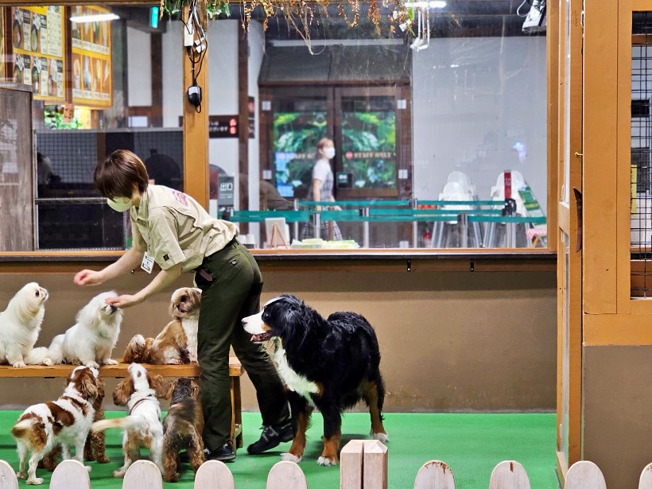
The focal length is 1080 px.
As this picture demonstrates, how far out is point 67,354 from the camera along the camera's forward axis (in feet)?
19.4

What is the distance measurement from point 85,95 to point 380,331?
248 centimetres

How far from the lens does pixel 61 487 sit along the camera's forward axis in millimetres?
2235

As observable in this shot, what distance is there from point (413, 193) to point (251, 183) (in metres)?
1.06

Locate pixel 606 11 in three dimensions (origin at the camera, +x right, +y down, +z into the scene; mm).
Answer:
(928, -772, 3658)

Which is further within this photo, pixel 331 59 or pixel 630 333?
pixel 331 59

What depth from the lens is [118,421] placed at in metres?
5.01

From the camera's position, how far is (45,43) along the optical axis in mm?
7031

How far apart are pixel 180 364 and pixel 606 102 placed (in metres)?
3.03

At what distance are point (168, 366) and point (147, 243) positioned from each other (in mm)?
719

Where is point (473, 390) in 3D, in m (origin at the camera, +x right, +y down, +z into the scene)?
(0.95, 0.94, 7.00)

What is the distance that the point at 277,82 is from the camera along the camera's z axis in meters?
7.14

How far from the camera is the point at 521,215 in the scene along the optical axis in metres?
7.03

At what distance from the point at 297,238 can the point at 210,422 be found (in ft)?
6.06

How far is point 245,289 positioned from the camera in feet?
18.3

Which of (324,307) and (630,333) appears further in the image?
(324,307)

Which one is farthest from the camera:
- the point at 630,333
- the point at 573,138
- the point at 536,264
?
the point at 536,264

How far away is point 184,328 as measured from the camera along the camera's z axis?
233 inches

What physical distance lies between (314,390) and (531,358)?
2069mm

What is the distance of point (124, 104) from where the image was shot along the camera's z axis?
23.1ft

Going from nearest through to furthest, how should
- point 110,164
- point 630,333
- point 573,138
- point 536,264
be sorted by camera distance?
point 630,333
point 573,138
point 110,164
point 536,264

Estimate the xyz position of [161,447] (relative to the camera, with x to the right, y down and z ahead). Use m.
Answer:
(-0.79, 0.97, 5.11)
